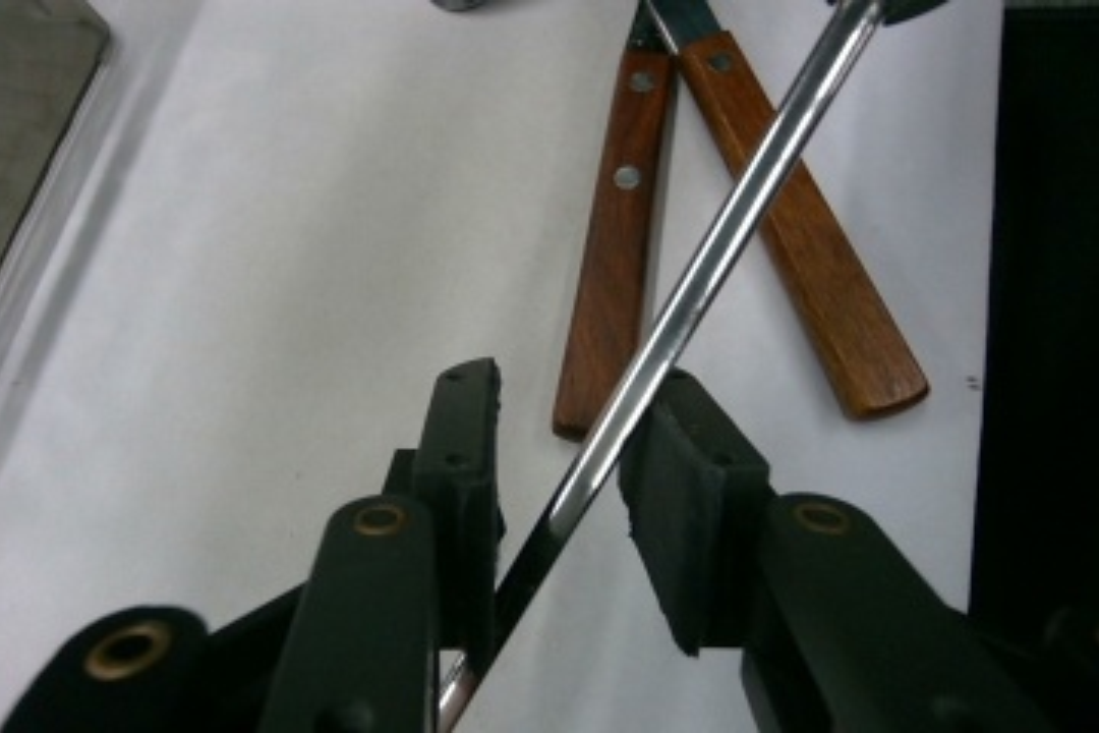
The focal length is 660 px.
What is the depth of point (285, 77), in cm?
19.0
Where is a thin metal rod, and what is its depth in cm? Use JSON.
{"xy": [633, 392], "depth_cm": 8.7}
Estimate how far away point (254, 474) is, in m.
0.158
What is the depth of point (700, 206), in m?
0.159
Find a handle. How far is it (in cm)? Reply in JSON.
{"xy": [602, 340], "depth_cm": 14.3}
